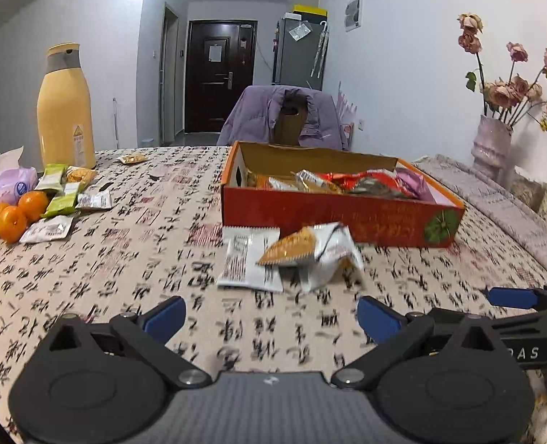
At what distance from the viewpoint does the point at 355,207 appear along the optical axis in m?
0.292

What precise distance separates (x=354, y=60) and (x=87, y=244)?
2363 mm

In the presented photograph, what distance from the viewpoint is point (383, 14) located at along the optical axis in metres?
1.347

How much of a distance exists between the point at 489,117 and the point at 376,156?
0.536m

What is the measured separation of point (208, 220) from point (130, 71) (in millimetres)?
2647

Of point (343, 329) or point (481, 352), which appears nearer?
point (481, 352)

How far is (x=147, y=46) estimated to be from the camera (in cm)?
222.4

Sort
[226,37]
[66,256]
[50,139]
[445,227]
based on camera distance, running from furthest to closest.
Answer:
[226,37], [50,139], [445,227], [66,256]

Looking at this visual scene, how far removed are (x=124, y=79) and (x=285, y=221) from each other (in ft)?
9.021

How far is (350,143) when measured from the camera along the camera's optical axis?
212.2 cm

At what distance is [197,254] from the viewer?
0.284 m

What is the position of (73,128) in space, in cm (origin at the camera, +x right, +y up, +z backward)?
(-42.4, 20.5, -43.3)

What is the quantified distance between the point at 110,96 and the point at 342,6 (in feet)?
8.211

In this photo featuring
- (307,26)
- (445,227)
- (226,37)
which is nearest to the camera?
(445,227)

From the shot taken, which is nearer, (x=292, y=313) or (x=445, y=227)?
(x=292, y=313)

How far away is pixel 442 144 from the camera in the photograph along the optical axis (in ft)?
3.401

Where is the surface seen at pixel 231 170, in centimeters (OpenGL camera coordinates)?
(-5.3, 6.6, -33.7)

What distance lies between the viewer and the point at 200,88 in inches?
163.67

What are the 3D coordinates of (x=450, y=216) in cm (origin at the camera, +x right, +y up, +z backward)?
(24.0, 0.9, -30.9)

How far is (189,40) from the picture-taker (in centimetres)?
369.3

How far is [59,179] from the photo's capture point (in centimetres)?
34.8

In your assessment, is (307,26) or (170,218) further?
(307,26)

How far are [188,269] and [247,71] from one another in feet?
15.488
